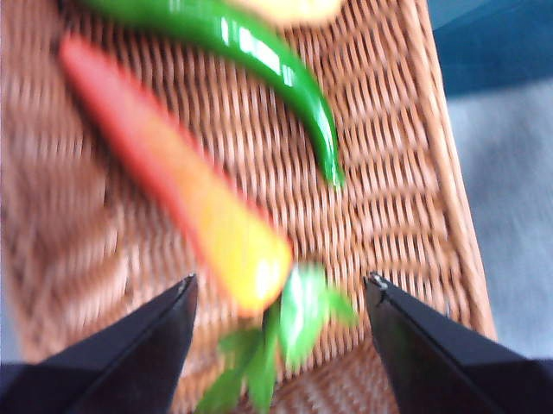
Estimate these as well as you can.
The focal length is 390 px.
- With 70 mm more along my pointing direction, would I still be short of the orange-red carrot at (181, 182)? Answer yes or no.
- no
- How far must the end effector move forward until its tips are level with the woven basket at (397, 199)?
- Approx. 88 mm.
- How far forward must the end effector still travel before its fingertips come level with the long green vegetable at (268, 60)?
- 94 mm in the pointing direction.
- Quick one: lateral offset from the jaws to the orange-red carrot at (181, 182)?
- It comes to 45 mm left.
- Are you pointing at the woven basket at (397, 199) closely enough that the miss is under 30 mm? Answer yes or no.
- no
- Distance and direction, both horizontal and vertical, from the gripper's aim to the long green vegetable at (268, 60)?
- 7 mm left and 72 mm up.
